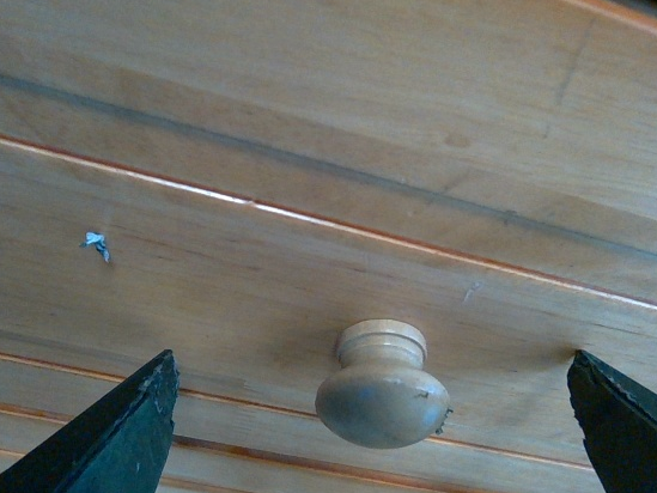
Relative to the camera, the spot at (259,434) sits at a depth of 5.5 inches.
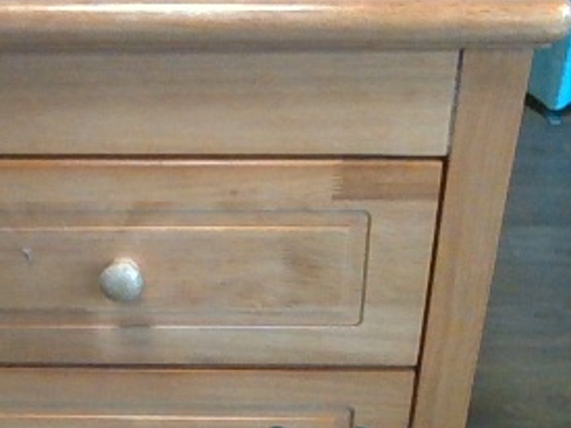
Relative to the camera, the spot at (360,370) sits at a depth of 21.3 inches.
